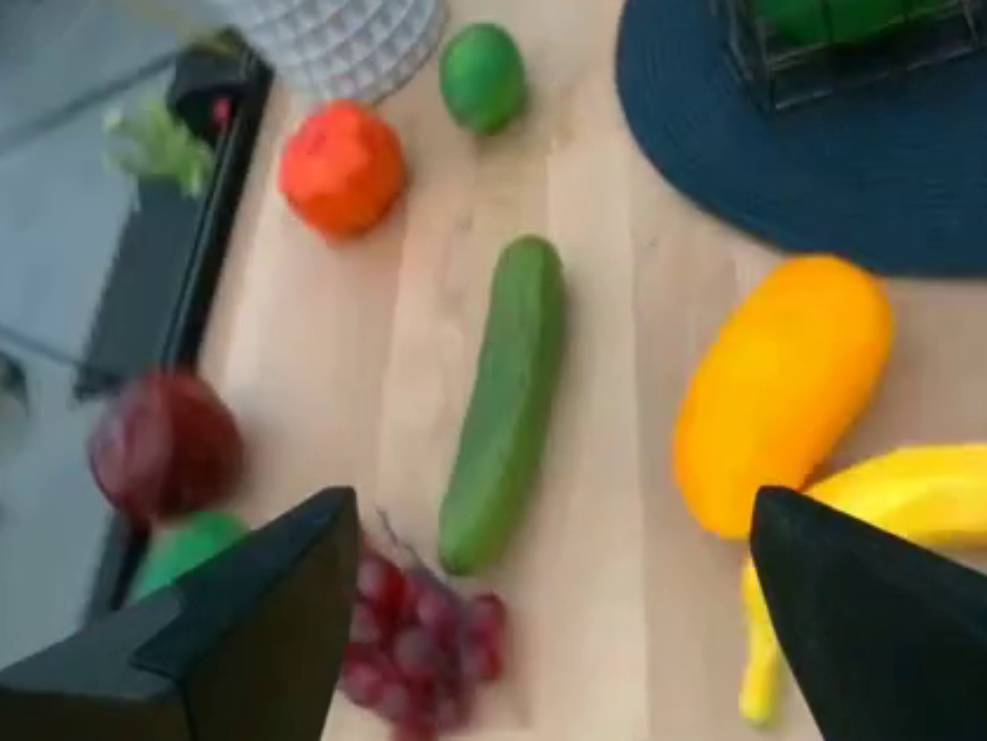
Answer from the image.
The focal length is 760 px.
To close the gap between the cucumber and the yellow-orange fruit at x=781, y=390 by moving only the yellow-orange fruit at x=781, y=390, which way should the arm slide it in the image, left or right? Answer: left
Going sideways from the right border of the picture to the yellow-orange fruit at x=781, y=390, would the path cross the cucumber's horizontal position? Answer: no
